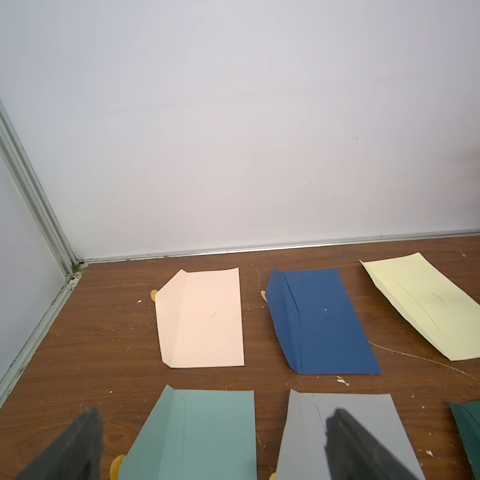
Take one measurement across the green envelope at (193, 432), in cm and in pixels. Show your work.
Actual size: about 13.9 cm
Opposite edges: (139, 432), (255, 432)
Size in pixels = 255 - 139 = 116 px
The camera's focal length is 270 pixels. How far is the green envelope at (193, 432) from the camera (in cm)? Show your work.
Distance from the camera = focal length * actual size / size in pixels = 270 * 13.9 / 116 = 32.4 cm
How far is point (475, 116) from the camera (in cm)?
46.7
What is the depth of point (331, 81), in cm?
45.8
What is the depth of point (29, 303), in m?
0.56
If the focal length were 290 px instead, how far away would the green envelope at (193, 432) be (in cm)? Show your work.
Distance from the camera = focal length * actual size / size in pixels = 290 * 13.9 / 116 = 34.8 cm
